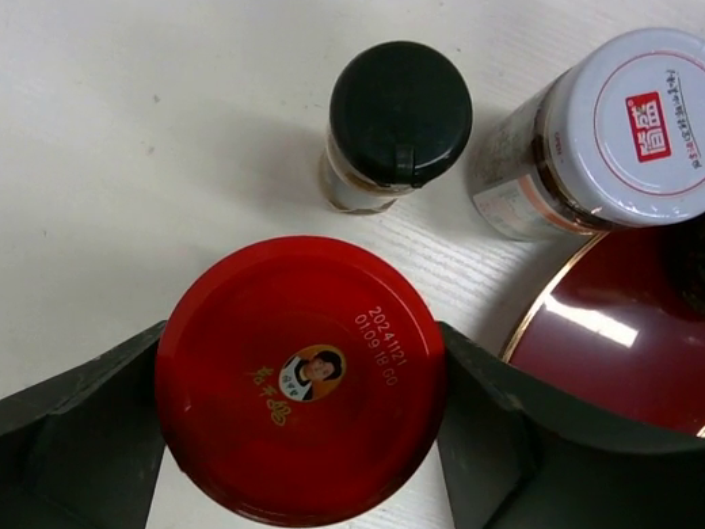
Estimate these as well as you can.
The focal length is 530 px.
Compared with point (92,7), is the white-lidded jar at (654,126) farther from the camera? No
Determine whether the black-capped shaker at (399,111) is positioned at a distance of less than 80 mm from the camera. No
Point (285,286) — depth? 11.4 cm, roughly.
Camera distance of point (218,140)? About 24.6 cm from the camera.
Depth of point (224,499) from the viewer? 11.3 cm, roughly.
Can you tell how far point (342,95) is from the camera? Depth: 14.9 cm.
